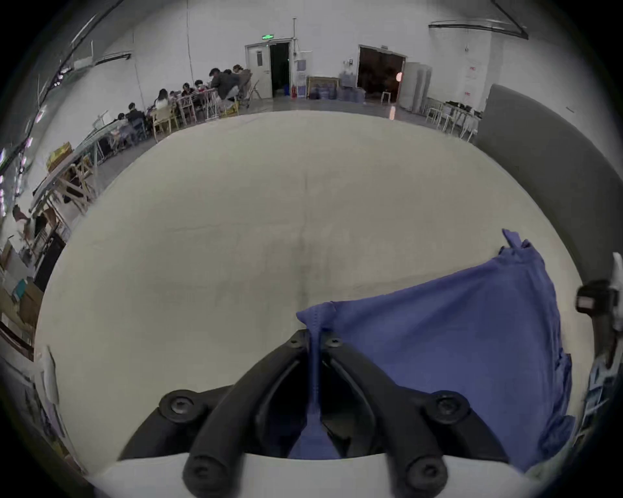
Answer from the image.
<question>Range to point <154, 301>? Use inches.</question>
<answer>7.5 in</answer>
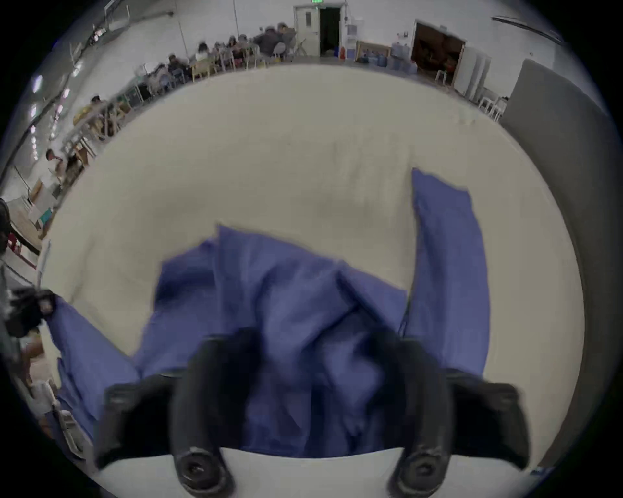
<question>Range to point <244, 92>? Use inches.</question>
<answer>13.1 in</answer>
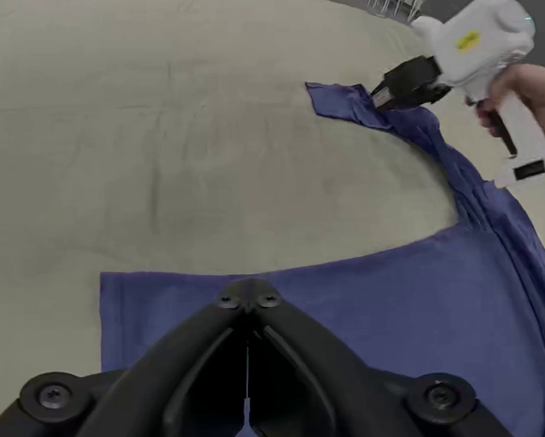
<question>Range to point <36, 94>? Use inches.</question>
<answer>9.8 in</answer>
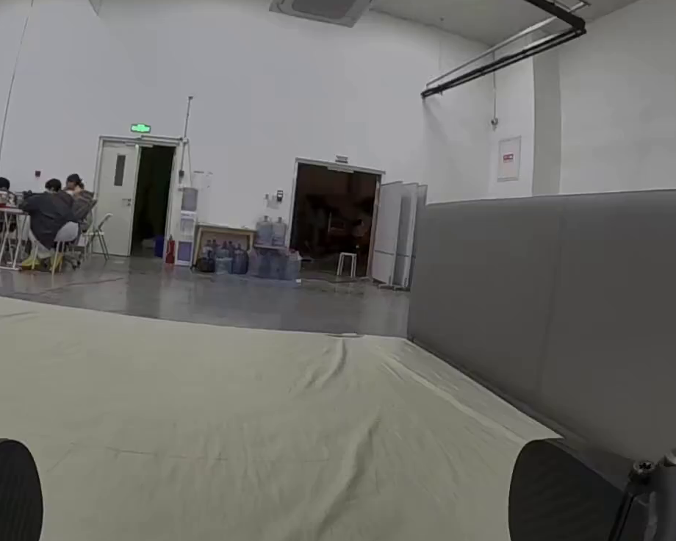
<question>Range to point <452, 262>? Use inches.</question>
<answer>50.6 in</answer>
